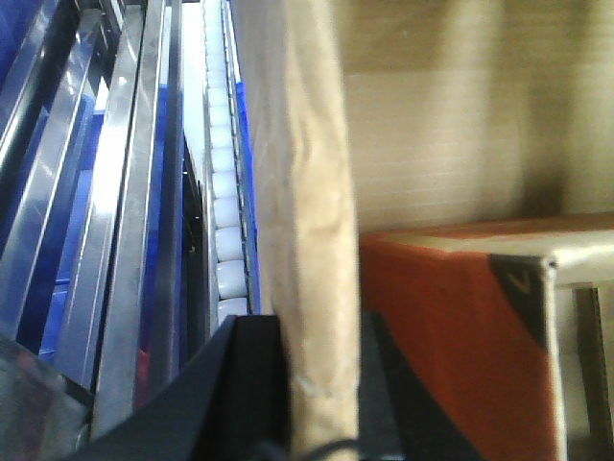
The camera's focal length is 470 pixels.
distance from camera to the orange-red carton at column 451, row 336: 149 mm.
lens-to-spot at column 289, row 395 distance: 82 mm.
sensor-to-spot at column 571, row 423 distance: 258 mm.
the spot at column 505, row 259 distance to camera: 117 mm.
proximity winner the spot at column 339, row 241 vs the spot at column 264, row 85: The spot at column 339, row 241.
the spot at column 290, row 53 camera range: 91 mm.
dist the spot at column 289, row 395 to the orange-red carton at column 451, row 336: 84 mm.
